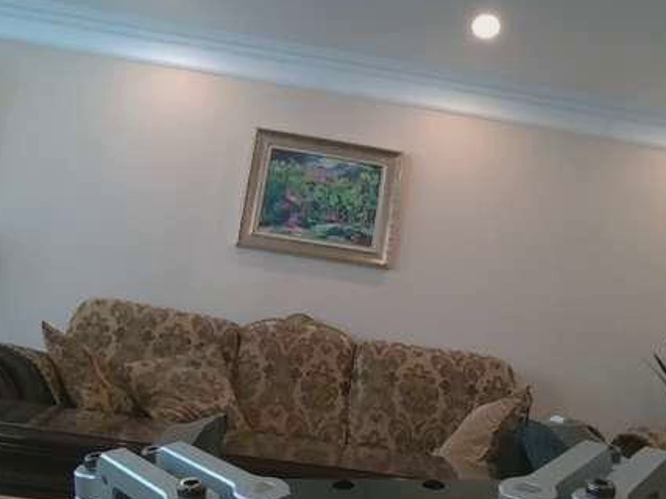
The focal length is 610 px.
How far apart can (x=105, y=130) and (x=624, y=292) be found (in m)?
2.760

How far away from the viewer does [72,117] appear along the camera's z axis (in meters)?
3.097

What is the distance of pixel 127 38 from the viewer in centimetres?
322.4

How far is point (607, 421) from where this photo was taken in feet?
9.290

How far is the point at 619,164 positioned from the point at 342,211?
153.7 cm

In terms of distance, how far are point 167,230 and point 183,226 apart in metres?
0.076

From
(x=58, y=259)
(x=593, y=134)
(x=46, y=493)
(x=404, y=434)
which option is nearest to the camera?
(x=46, y=493)

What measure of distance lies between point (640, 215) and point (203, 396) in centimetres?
242.7

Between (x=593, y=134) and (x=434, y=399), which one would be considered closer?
(x=434, y=399)

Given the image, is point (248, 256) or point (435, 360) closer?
point (435, 360)

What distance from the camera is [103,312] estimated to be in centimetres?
260.1

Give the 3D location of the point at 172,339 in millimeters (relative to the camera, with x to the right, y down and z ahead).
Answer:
(-677, 382, 2566)

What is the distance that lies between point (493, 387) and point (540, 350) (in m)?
0.509

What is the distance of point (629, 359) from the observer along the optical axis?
9.832ft

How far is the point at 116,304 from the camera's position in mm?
2626

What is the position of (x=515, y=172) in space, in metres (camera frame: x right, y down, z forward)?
(0.961, -0.403, 3.219)

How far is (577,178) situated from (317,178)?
1387 mm

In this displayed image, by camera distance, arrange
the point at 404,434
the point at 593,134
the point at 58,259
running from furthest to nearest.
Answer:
the point at 593,134, the point at 58,259, the point at 404,434

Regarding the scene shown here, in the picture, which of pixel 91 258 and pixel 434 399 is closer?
pixel 434 399

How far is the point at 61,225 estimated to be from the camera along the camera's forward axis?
116.18 inches

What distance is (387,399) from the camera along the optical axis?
253.6 cm

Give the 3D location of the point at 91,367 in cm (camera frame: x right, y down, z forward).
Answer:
(-85.8, 42.0, 215.1)

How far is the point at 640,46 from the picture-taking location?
9.395ft
